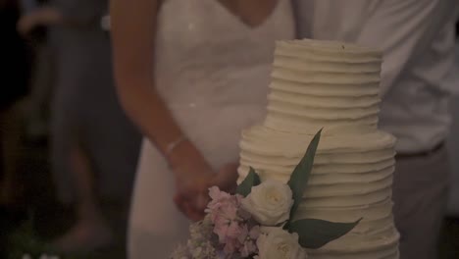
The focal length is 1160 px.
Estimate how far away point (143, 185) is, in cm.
220.0
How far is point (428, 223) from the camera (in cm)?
219.6
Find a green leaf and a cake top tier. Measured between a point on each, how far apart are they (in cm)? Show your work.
Green leaf: pixel (303, 174), depth ≈ 158.5 cm
Cake top tier: pixel (324, 85), depth ≈ 162.4 cm
Offset in the image plane ≈ 12.6 cm
Depth offset = 162.4 − 158.5 = 3.9 cm
Total distance = √(offset in the image plane² + depth offset²) = √(12.6² + 3.9²) = 13.2 cm
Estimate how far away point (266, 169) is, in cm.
163.1
